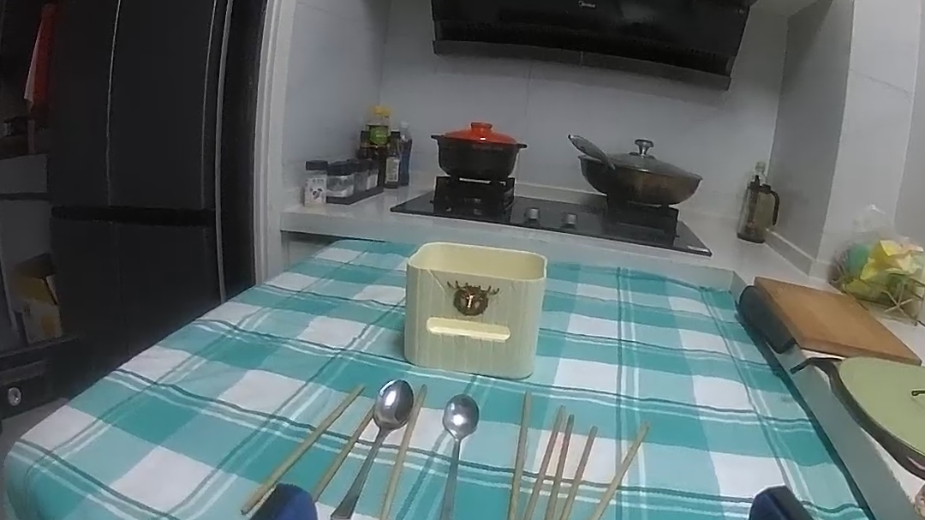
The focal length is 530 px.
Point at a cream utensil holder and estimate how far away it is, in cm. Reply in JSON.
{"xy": [475, 301], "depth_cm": 58.5}
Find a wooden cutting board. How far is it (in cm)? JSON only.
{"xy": [827, 321], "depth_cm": 72.6}
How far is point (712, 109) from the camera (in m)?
1.433
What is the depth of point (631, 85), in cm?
144.3
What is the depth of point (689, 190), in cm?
122.3
